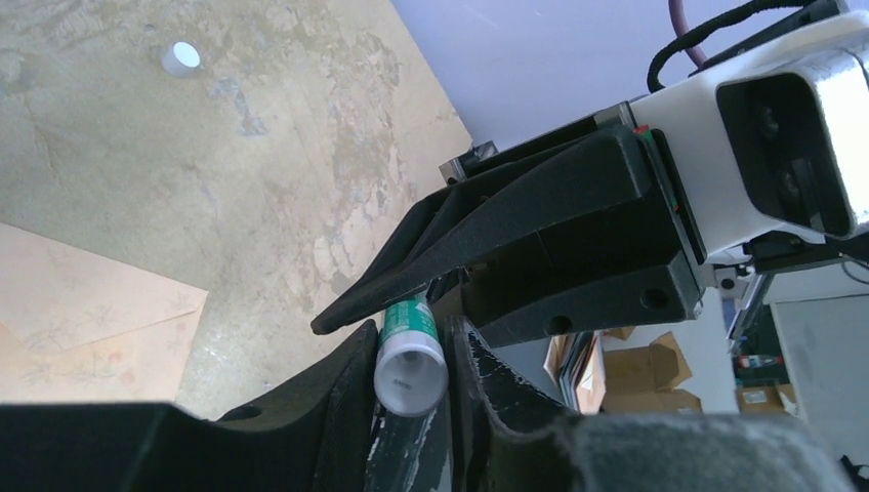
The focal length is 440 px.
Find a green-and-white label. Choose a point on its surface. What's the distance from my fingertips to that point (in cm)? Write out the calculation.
Where the fingertips would meet: at (417, 322), depth ~ 14.8 cm
Green-and-white label: at (408, 313), depth ~ 13.8 cm
Ahead = object depth - fingertip depth = 13.8 - 14.8 = -1.0 cm
Right of the fingertips ~ -0.2 cm
Down from the fingertips ~ -0.4 cm
Straight-line distance = sqrt(ahead**2 + right**2 + down**2) = sqrt((-1.0)**2 + (-0.2)**2 + (-0.4)**2) = 1.1 cm
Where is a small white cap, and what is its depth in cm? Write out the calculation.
Pixel: (182, 55)
Edges: (170, 74), (192, 46)
Apparent size = sqrt((192 - 170)**2 + (74 - 46)**2) = 36 px
Actual size ~ 2.8 cm
Distance = focal length * actual size / apparent size = 440 * 2.8 / 36 = 34.2 cm
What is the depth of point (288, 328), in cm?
38.6
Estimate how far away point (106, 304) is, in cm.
27.8
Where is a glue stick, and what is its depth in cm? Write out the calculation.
Pixel: (411, 374)
Edges: (375, 366), (442, 349)
Apparent size = sqrt((442 - 375)**2 + (366 - 349)**2) = 69 px
Actual size ~ 1.7 cm
Distance = focal length * actual size / apparent size = 440 * 1.7 / 69 = 10.8 cm
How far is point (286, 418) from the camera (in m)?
0.064
